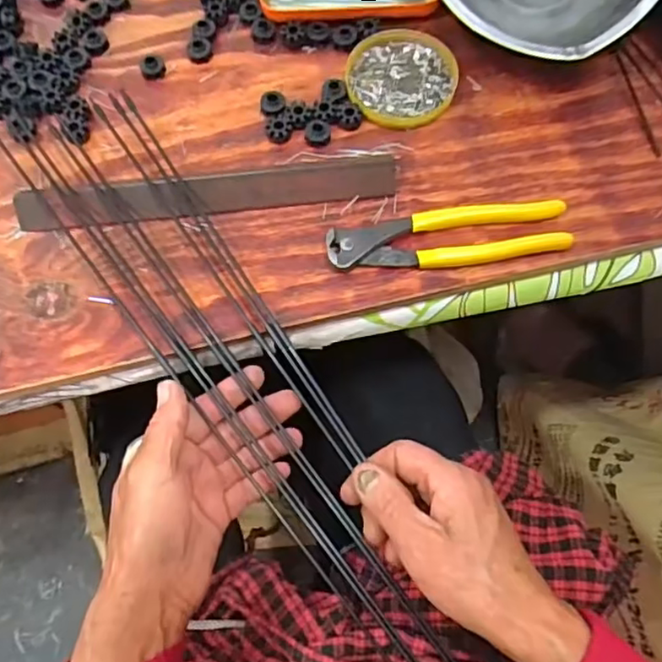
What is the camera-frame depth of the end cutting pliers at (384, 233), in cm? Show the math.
Opposite edges: (324, 239), (564, 212)
Actual size parallel to the image plane ≈ 16.5 cm
Size in the image = √((564 − 324)² + (239 − 212)²) = 242 px
Focal length ≈ 630 px
Depth = focal length × actual size / size in the image = 630 × 16.5 / 242 = 43.0 cm
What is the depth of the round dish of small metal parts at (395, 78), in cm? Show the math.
Opposite edges: (344, 78), (459, 78)
Actual size parallel to the image plane ≈ 8.7 cm
Size in the image = 459 − 344 = 115 px
Depth = focal length × actual size / size in the image = 630 × 8.7 / 115 = 47.7 cm
